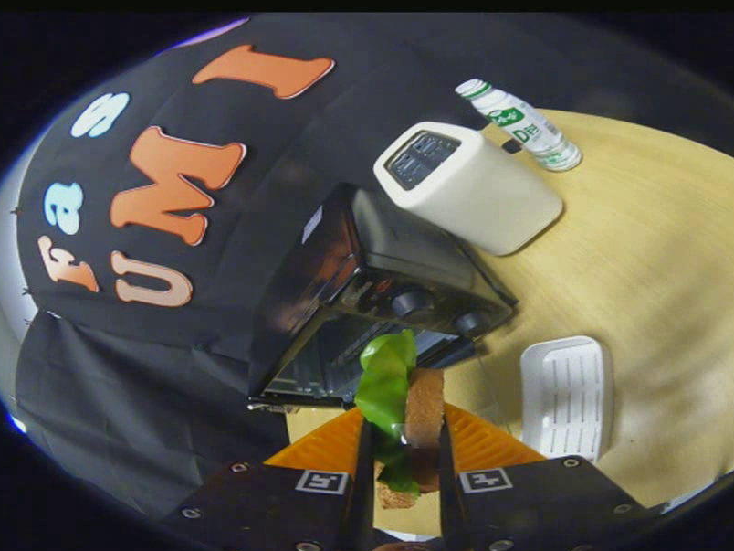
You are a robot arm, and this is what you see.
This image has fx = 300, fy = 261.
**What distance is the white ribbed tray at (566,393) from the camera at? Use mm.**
204 mm

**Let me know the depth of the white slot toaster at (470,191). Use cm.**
25.7 cm

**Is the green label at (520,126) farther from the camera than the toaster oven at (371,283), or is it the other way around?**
The green label

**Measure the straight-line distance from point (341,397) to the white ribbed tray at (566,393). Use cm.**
32.5 cm

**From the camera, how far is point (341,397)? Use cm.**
42.4 cm

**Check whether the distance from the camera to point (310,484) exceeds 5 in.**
No

